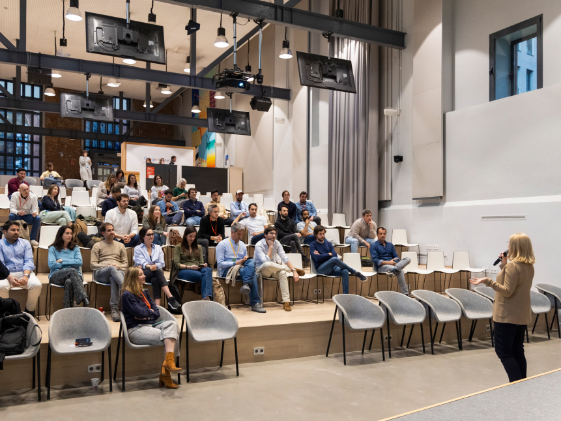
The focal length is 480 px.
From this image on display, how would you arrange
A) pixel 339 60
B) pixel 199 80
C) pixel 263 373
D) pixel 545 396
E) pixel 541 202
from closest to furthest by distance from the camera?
1. pixel 545 396
2. pixel 263 373
3. pixel 541 202
4. pixel 339 60
5. pixel 199 80

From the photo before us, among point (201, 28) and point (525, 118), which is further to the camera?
point (201, 28)

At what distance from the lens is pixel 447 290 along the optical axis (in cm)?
592

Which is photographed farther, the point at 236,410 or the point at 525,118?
the point at 525,118

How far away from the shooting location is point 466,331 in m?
6.17

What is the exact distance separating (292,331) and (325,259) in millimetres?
1725

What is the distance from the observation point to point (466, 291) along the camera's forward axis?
599 cm

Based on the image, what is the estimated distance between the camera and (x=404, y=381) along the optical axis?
4.38 metres

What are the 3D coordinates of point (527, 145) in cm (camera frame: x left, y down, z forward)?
(-371, -98, 718)

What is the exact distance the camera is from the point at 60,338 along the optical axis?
162 inches

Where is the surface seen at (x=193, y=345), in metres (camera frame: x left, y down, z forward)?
(0.86, 1.32, 4.68)

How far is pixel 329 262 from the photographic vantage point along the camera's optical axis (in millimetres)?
6578

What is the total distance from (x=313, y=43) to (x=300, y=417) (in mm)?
10212

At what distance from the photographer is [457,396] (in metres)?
3.95

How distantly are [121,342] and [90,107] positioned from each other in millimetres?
7738

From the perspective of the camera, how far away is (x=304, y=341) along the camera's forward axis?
5203mm

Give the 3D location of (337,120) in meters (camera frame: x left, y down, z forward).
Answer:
(-1.27, -2.00, 10.68)

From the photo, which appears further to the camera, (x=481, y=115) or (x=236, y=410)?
(x=481, y=115)

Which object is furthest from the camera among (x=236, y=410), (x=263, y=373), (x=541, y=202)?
(x=541, y=202)

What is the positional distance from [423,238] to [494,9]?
4.05 metres

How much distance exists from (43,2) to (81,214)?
652 cm

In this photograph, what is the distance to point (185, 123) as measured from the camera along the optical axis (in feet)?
49.4

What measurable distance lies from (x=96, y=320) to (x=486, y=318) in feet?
14.7
